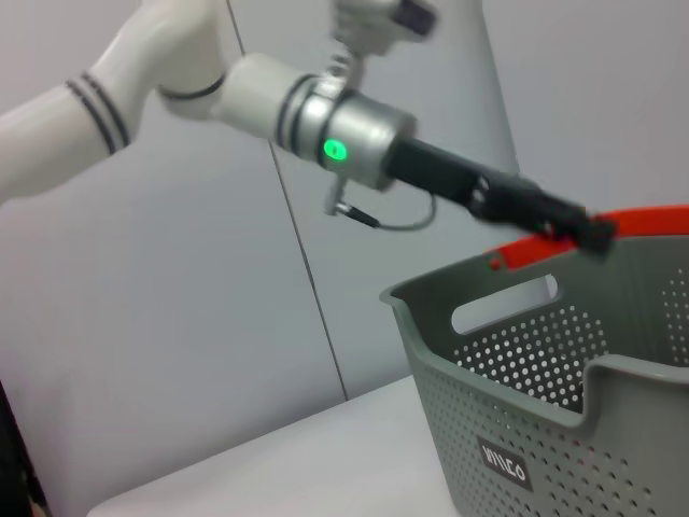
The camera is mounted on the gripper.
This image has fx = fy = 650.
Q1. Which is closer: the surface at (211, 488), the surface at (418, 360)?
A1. surface at (418, 360)

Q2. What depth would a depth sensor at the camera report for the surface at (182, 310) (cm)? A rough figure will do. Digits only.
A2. 84

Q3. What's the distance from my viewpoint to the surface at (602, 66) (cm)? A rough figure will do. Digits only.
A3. 74

